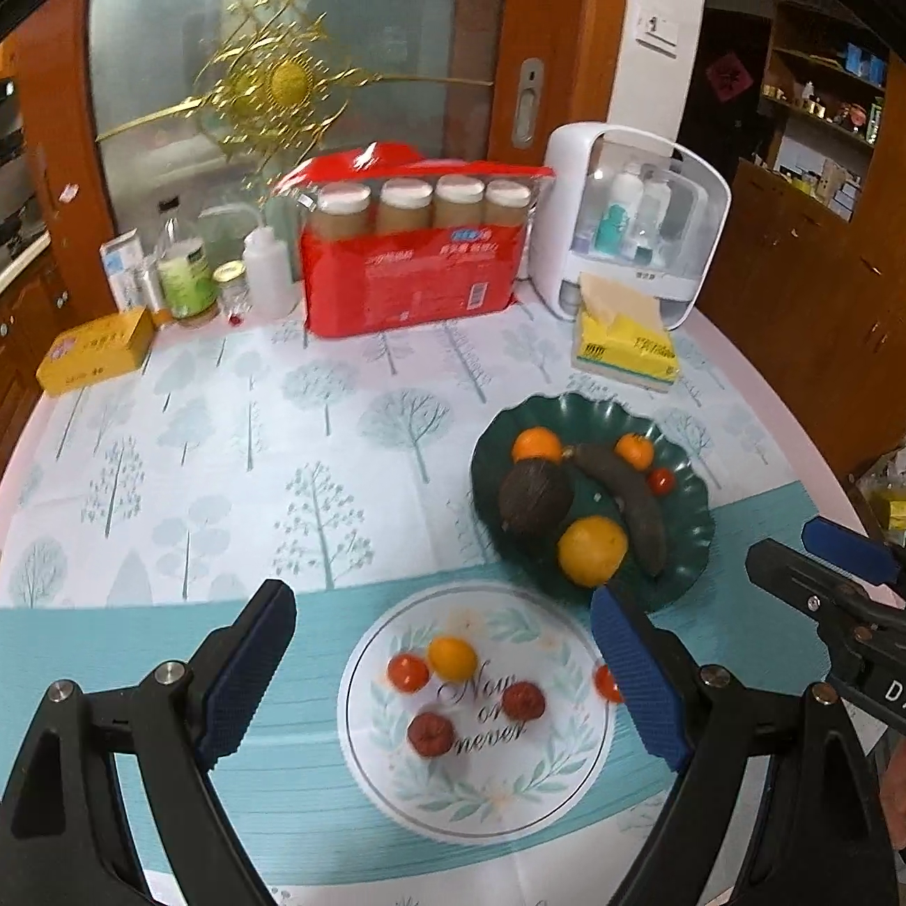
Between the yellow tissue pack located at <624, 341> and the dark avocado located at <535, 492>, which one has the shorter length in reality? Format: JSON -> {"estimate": "dark avocado"}
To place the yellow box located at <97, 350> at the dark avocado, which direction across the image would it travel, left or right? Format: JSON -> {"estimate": "right"}
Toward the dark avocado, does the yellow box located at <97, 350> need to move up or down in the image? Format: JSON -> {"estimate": "down"}
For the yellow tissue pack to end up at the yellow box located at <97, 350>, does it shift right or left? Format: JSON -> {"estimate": "left"}
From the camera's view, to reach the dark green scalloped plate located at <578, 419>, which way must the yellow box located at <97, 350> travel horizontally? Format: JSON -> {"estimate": "right"}
